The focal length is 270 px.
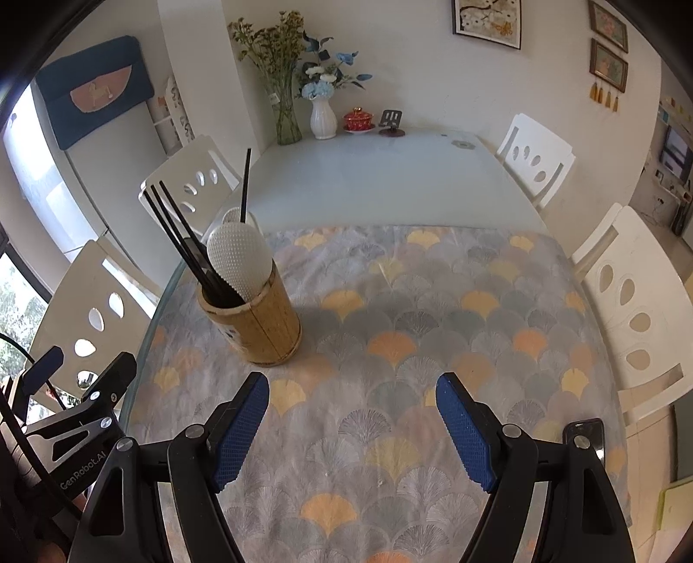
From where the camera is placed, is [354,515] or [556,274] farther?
[556,274]

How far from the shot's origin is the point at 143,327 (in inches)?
18.42

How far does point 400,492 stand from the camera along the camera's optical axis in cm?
22.6

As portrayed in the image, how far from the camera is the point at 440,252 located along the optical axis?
41.4cm

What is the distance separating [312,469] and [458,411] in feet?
0.724

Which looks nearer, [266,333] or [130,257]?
[266,333]

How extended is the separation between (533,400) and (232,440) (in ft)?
1.096

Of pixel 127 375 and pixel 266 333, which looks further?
pixel 266 333

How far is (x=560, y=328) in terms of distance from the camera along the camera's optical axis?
30.7 centimetres

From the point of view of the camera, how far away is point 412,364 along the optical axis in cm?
31.3

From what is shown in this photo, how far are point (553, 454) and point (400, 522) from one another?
22.4 cm

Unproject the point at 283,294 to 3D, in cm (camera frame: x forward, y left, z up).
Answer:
(27.9, 6.9, 1.4)

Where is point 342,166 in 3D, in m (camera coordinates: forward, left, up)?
(0.649, 0.016, 0.380)

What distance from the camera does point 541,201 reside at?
1.781 ft

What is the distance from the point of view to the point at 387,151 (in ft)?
2.293

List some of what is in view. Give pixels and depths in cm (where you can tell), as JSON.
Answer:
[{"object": "holder", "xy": [260, 321], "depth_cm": 25.6}, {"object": "dark phone", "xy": [585, 433]}]

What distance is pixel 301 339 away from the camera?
34.6 cm

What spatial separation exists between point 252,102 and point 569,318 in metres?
1.030
